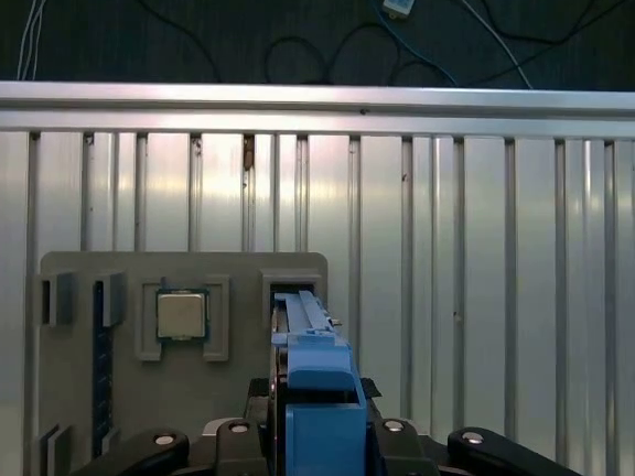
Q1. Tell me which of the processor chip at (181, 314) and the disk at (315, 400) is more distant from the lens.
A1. processor chip

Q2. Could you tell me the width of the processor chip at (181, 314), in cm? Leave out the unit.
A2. 3.3

